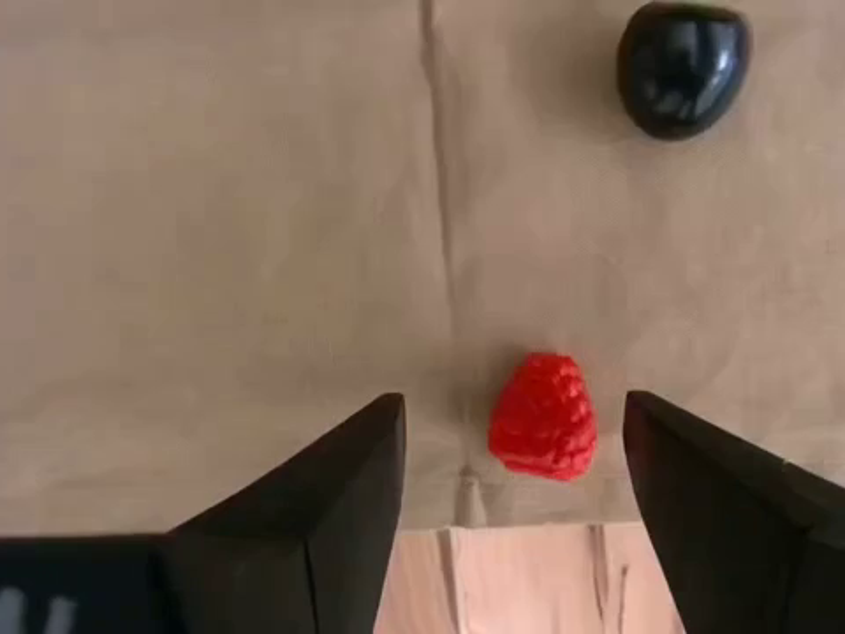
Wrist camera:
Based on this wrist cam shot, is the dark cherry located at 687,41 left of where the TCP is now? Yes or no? no
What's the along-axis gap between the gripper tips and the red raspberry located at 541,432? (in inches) approximately 0.3 in
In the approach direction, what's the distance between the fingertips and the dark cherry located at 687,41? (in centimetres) approximately 1.8 cm
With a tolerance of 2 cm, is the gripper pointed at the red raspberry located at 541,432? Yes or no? yes
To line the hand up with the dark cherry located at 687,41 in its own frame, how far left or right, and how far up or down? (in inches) right: 1.1 in and up: 2.6 in
